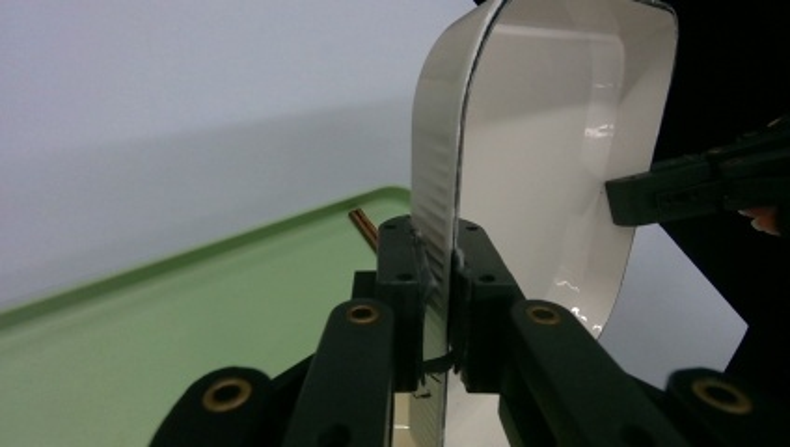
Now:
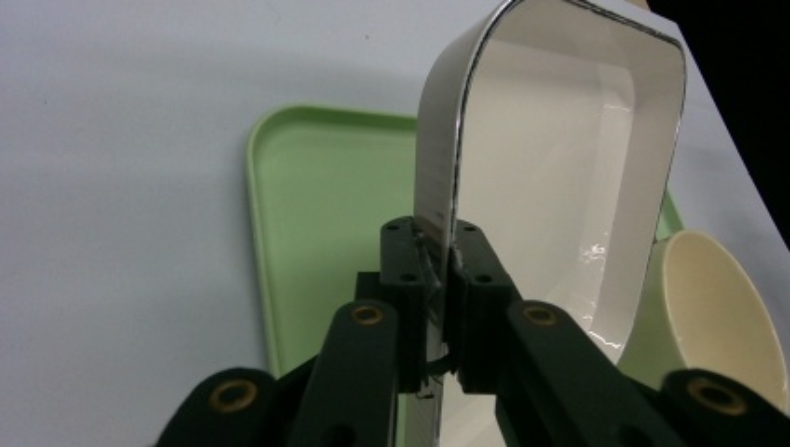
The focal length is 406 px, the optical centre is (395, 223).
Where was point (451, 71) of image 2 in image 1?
moved
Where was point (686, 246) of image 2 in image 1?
hidden
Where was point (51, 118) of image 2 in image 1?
out of view
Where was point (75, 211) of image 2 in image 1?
out of view
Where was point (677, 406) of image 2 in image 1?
on the gripper
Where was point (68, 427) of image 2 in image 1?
out of view
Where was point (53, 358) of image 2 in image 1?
out of view
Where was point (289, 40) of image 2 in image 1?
out of view
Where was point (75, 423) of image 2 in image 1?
out of view
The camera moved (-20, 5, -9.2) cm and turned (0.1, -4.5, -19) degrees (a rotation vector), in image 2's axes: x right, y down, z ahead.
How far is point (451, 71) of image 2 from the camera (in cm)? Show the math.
Same point in image 1: it moved, so can't triangulate
Estimated depth ≈ 9.2 cm
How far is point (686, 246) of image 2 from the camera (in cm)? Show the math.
Same point in image 1: hidden, so can't triangulate
Estimated depth ≈ 26.9 cm
